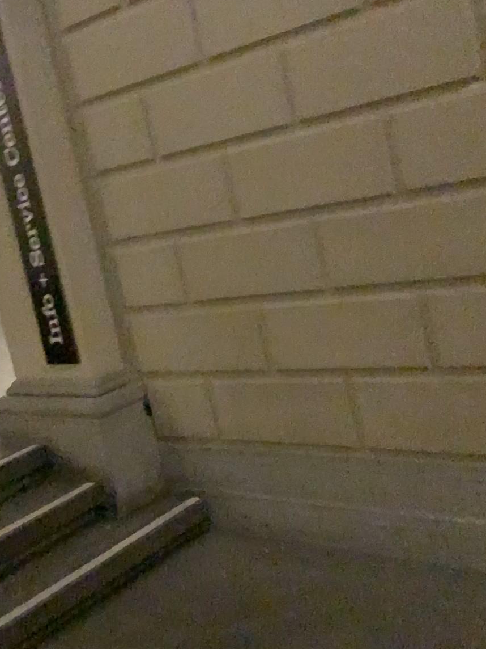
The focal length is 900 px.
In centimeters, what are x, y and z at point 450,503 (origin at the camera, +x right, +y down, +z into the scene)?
(66, 57, 295)

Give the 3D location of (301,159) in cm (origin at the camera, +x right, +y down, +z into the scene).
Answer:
(19, -54, 292)

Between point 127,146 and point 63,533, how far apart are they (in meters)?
1.50

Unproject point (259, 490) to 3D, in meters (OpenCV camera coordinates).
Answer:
(0.06, 0.63, 3.46)

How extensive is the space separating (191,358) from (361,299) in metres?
0.83

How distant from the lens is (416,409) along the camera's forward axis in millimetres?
2930

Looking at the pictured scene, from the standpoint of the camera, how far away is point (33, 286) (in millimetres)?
3756

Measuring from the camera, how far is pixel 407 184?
2.72 metres

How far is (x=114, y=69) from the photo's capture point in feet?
10.9

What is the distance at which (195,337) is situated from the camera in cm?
345

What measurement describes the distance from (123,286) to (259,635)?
1476 millimetres

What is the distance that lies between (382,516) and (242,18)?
67.8 inches

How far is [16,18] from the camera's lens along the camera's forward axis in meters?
3.42

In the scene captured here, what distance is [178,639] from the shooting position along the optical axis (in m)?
2.84

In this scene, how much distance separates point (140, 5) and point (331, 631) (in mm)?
2178

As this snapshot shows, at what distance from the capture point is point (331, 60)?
2752mm

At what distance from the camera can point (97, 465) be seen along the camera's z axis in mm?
3673
